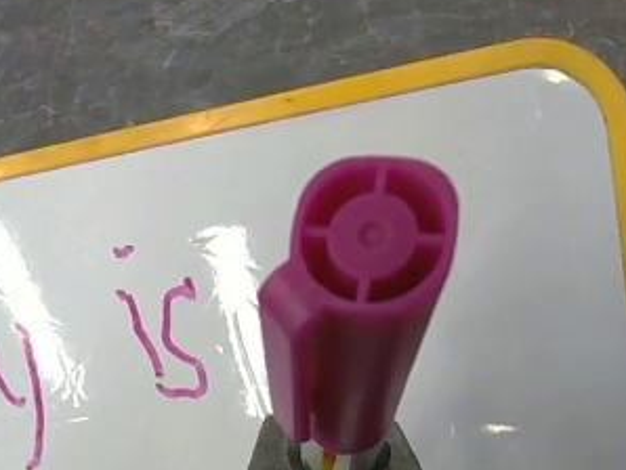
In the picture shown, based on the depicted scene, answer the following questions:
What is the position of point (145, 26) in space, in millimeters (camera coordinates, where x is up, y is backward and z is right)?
(110, -457, -88)

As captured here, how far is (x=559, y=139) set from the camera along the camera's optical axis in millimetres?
170

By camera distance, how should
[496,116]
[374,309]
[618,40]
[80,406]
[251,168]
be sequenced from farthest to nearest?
1. [618,40]
2. [80,406]
3. [251,168]
4. [496,116]
5. [374,309]

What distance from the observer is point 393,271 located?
0.060 meters

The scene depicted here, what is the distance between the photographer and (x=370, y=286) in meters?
0.061

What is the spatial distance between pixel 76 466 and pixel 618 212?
156 mm

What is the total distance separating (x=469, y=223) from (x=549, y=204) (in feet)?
0.056

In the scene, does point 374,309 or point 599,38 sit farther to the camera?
point 599,38

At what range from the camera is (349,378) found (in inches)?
2.87

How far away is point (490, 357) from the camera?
179mm

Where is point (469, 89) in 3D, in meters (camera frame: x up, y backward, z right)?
(0.030, -0.175, 0.033)

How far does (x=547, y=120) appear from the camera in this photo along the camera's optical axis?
0.560 feet

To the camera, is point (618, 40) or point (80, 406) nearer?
point (80, 406)

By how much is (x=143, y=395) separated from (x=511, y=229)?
10.4 cm

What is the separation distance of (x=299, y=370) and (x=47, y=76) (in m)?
0.436

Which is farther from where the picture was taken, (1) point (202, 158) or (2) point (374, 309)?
(1) point (202, 158)

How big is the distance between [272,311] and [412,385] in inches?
4.98

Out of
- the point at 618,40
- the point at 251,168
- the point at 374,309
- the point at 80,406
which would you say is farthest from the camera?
the point at 618,40

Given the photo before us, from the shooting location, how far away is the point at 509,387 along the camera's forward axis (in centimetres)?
17.9

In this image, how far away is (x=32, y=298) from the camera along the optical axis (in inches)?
8.68

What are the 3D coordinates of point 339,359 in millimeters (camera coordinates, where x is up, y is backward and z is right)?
(-11, -69, 2)

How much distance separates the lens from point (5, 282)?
0.730ft
